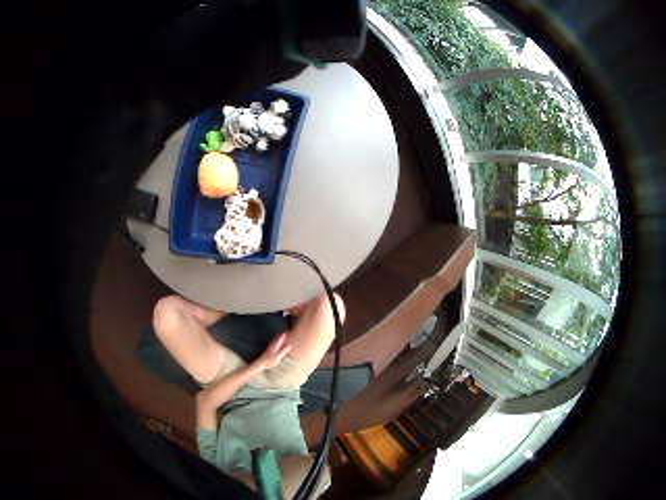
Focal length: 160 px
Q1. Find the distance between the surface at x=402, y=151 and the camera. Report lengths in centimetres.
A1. 110.6 centimetres

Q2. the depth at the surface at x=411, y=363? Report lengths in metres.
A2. 2.388 metres

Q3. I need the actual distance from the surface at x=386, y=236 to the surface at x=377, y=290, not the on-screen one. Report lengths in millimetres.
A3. 437 millimetres

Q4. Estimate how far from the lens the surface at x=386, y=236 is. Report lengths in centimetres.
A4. 120.0 centimetres

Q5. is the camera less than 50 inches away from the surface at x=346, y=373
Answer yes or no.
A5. yes

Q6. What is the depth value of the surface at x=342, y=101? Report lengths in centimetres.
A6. 39.0 centimetres

